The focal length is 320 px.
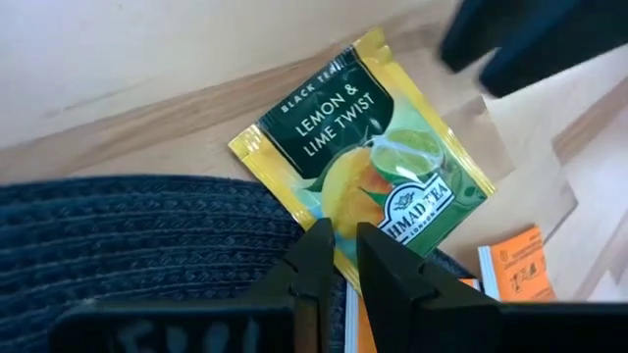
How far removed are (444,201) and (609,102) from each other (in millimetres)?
148

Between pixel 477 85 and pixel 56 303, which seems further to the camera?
pixel 477 85

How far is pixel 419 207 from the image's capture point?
0.350 ft

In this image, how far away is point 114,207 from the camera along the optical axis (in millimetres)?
76

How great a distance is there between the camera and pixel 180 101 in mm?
81

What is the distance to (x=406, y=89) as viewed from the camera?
0.109 metres

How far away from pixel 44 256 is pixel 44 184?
0.016 metres

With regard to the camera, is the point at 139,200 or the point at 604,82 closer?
the point at 139,200

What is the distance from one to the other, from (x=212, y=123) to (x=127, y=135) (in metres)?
0.021

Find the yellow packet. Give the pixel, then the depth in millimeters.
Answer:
(368, 157), 102 millimeters

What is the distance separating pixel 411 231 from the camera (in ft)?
0.345

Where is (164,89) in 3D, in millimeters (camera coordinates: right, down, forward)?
(-39, -23, 80)

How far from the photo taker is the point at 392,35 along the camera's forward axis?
4.54 inches

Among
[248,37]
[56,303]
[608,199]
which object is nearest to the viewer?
[56,303]

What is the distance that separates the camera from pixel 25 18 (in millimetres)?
71

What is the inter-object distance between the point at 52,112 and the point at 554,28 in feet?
0.395

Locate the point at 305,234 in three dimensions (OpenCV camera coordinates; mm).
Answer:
(-3, 16, 92)

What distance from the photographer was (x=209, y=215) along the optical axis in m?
0.084
